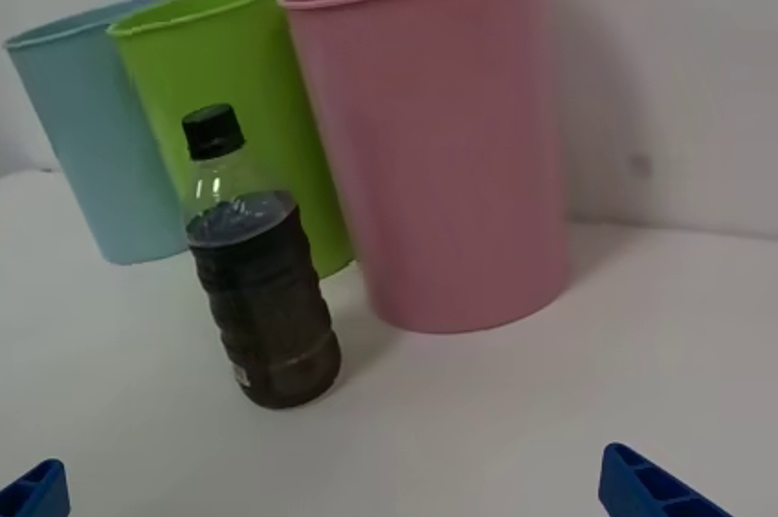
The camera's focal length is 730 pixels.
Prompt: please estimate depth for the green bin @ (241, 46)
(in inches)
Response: approx. 19.0 inches

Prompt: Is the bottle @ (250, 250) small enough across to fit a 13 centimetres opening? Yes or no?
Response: yes

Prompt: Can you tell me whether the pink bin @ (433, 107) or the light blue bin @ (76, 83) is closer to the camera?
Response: the pink bin

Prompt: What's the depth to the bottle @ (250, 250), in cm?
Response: approx. 39.3 centimetres

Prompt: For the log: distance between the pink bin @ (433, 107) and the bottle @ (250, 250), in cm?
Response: approx. 12.7 centimetres

